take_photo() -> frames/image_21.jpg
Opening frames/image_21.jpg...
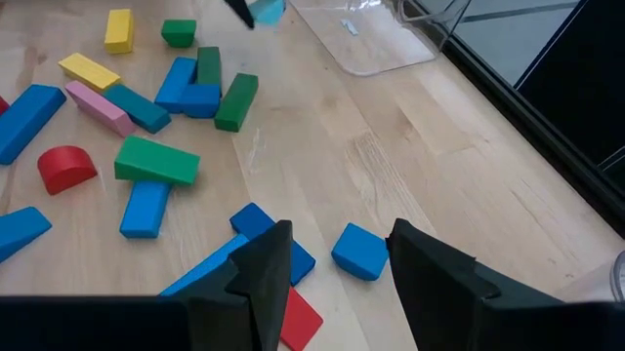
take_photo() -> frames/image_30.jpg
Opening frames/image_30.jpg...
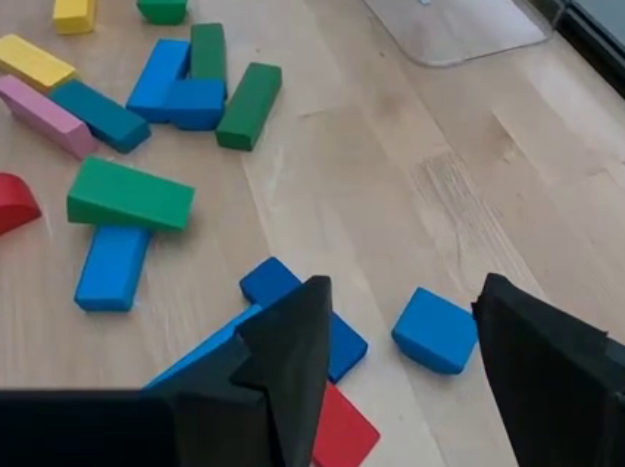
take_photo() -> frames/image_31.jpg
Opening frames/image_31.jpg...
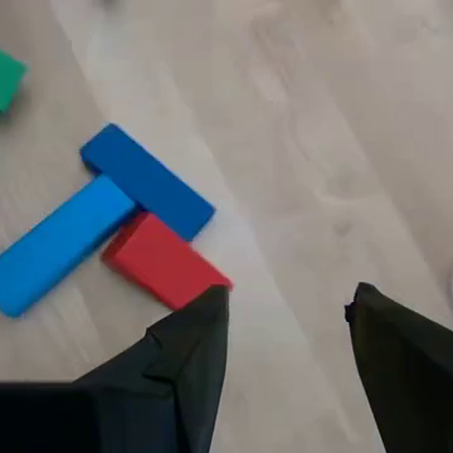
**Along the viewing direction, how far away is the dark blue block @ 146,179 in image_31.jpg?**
208mm.

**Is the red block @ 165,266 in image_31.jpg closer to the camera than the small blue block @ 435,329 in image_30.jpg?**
Yes.

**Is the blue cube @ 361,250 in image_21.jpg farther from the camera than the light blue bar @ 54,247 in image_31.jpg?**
Yes.

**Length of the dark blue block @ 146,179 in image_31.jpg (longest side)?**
72mm.

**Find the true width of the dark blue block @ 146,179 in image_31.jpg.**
24mm.

